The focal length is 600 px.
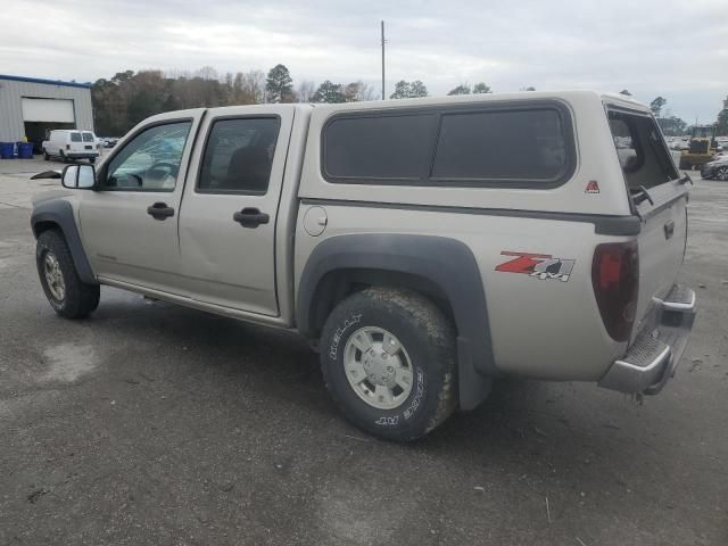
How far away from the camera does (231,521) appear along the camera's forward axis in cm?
269

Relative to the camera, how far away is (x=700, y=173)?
31016 mm

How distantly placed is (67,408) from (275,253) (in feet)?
5.40

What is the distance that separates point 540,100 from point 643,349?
4.37ft

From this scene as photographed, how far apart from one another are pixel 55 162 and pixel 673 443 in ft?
135

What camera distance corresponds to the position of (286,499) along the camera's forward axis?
9.33 feet

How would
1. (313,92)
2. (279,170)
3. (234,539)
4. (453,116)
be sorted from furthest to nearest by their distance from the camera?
(313,92) > (279,170) > (453,116) > (234,539)

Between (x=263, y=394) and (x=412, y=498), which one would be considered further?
(x=263, y=394)

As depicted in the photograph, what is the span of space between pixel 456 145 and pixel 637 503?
6.42ft

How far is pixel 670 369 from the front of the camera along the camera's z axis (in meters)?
3.01

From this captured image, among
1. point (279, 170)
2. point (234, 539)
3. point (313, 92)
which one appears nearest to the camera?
point (234, 539)

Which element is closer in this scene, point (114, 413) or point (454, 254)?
point (454, 254)

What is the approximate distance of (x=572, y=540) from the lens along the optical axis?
258 cm

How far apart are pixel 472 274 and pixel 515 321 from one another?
298 mm

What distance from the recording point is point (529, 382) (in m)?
4.32

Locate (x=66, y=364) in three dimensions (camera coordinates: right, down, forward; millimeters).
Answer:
(-2236, 688, 4496)

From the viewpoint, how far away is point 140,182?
15.3ft

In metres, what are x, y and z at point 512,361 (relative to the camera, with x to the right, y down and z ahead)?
(0.72, 0.43, 2.90)

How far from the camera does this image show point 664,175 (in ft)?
13.1

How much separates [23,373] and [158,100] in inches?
2924

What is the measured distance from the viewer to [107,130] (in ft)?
233

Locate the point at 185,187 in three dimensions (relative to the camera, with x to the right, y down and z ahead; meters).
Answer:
(-1.25, -0.60, 4.21)

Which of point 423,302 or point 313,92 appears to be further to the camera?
point 313,92
